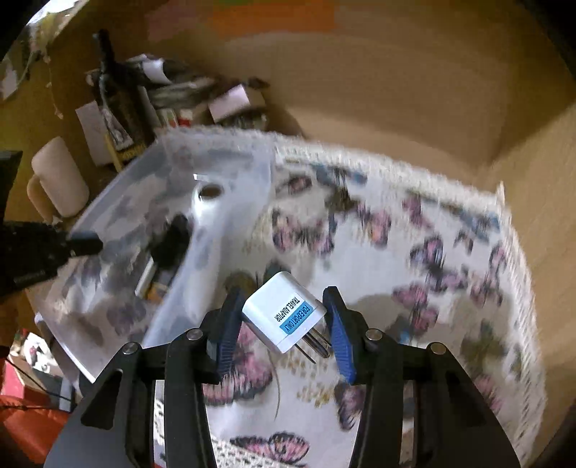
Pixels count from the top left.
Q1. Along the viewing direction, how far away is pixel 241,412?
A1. 128 millimetres.

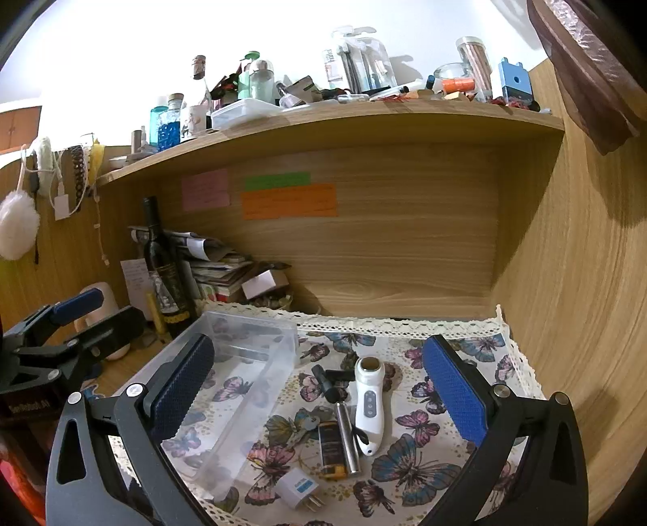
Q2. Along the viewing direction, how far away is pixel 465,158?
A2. 355 millimetres.

